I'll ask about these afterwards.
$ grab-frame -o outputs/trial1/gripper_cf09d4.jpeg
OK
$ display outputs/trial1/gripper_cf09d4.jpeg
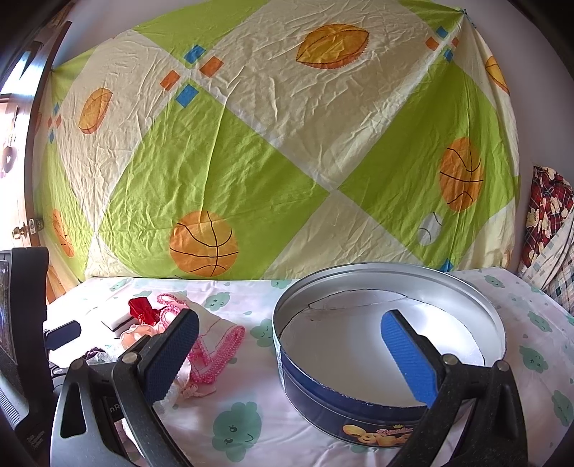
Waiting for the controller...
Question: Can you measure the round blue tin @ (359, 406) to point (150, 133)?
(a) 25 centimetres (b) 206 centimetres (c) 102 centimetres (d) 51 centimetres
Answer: d

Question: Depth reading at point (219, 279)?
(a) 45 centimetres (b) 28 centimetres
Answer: a

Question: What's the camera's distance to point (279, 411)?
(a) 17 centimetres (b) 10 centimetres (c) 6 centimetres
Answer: a

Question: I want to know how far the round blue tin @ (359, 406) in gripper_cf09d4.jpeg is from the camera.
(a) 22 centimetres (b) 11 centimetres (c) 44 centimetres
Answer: b

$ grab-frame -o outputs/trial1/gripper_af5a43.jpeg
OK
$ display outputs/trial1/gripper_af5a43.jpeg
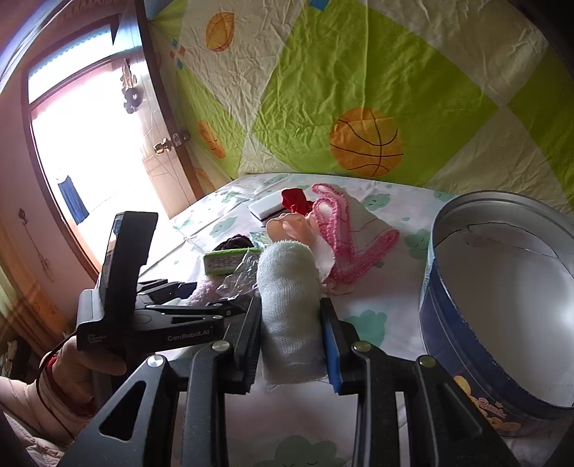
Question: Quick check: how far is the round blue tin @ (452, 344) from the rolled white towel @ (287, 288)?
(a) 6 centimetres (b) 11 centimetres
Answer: b

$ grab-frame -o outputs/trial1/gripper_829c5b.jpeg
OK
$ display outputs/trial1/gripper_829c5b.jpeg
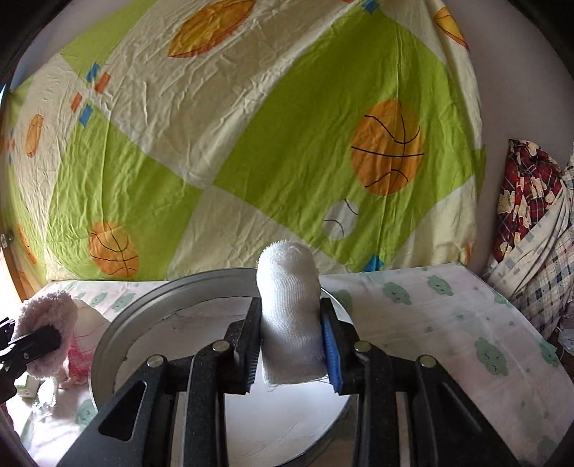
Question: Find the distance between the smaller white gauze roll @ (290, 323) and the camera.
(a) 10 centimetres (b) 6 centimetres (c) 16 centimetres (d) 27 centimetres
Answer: a

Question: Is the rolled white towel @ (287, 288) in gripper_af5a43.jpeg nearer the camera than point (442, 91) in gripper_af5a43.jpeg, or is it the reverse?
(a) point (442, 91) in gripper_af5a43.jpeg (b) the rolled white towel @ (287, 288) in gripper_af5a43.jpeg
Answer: b

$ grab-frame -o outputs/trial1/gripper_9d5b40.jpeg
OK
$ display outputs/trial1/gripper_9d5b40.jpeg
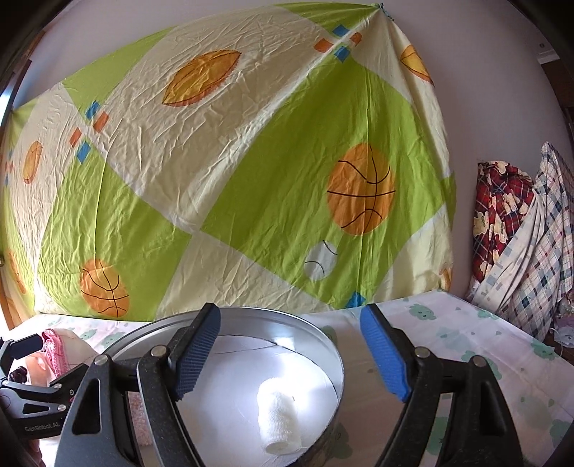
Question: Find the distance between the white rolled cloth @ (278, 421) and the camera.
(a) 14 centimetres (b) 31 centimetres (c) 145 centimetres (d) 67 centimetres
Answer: a

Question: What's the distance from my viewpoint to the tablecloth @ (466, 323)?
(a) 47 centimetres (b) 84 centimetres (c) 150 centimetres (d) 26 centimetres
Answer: d

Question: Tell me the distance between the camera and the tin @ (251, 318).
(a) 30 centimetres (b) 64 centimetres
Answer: a

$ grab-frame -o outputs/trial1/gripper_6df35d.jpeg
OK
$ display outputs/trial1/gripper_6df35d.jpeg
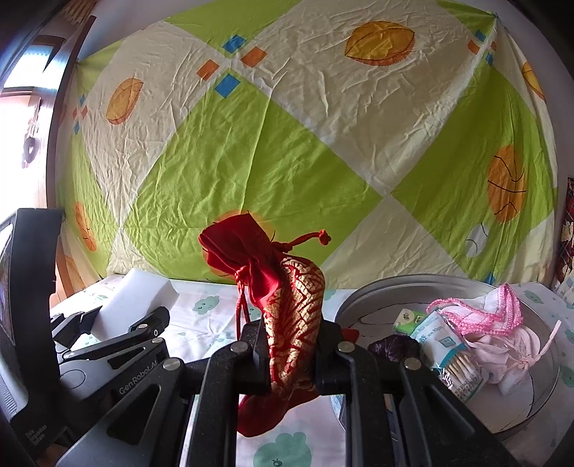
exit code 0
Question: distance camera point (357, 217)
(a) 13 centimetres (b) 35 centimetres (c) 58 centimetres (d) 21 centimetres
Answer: b

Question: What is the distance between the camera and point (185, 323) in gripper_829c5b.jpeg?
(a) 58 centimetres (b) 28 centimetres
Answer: b

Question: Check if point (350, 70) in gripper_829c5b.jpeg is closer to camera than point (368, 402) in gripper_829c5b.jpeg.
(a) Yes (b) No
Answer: b

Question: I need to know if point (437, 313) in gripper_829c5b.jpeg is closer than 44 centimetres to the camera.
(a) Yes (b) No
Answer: a

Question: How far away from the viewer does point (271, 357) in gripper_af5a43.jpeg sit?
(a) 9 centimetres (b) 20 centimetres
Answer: a

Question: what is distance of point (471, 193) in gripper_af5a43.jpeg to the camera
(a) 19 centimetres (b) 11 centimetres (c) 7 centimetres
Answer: a

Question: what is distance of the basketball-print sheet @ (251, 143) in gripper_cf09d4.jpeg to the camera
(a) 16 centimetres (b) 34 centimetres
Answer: b

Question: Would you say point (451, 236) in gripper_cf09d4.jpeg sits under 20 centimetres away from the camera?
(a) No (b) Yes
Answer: a

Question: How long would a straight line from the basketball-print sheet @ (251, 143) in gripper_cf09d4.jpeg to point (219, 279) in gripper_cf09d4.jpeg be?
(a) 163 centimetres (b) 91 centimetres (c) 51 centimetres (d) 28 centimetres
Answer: d

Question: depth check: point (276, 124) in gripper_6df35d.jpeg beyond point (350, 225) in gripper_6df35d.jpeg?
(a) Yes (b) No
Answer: b

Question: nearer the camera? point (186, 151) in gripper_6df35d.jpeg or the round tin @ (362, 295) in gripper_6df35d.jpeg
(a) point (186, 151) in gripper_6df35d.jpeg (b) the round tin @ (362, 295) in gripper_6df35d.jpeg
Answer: b

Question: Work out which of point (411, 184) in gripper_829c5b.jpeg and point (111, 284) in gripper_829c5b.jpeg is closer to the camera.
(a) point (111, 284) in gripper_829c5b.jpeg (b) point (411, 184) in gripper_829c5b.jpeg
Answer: b

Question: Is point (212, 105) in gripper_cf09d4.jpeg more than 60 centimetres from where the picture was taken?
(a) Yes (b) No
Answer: b

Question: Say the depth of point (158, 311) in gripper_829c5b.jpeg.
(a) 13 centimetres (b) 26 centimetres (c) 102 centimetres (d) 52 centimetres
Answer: b

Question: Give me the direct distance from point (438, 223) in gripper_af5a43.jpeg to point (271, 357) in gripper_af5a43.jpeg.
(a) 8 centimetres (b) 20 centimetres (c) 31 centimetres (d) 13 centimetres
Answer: b

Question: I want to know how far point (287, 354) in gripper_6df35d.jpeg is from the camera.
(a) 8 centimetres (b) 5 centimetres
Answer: a

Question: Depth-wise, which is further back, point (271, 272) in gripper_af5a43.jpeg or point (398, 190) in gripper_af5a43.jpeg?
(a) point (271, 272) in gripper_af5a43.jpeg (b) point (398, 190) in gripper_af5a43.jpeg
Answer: b

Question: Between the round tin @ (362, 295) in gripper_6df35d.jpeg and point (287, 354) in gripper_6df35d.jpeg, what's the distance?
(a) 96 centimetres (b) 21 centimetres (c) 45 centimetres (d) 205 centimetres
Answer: b

